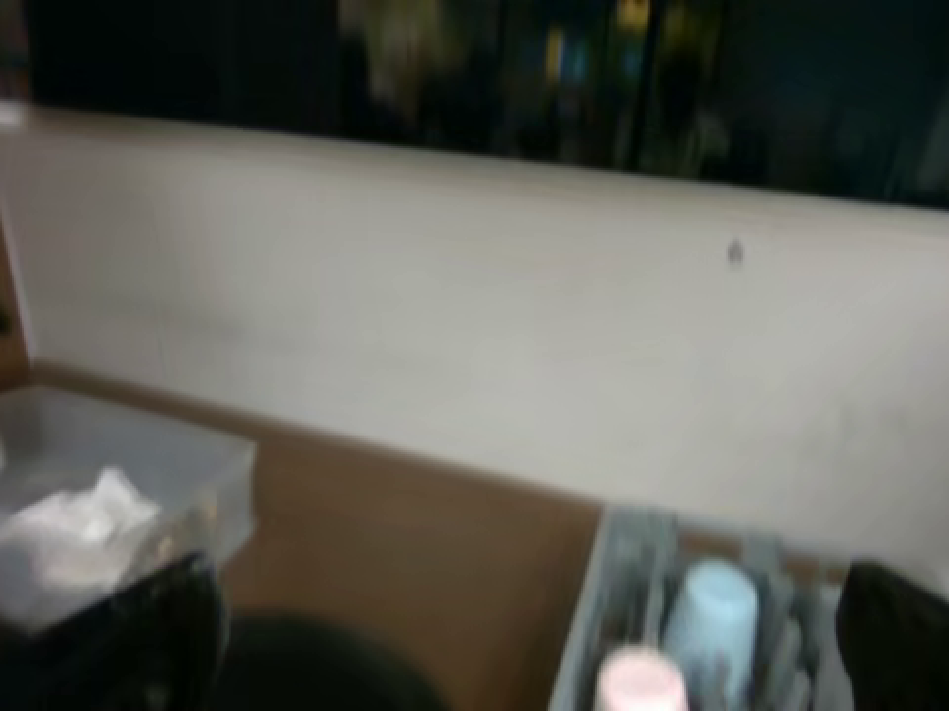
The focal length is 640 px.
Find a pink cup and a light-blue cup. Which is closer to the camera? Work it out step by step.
Pink cup: pixel (641, 678), depth ≈ 42.3 cm
Light-blue cup: pixel (712, 629), depth ≈ 49.9 cm
Compare the depths: 42.3 < 49.9
Closer: pink cup
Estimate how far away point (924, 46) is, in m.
0.588
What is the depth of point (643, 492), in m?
0.801
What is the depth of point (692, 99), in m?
0.660
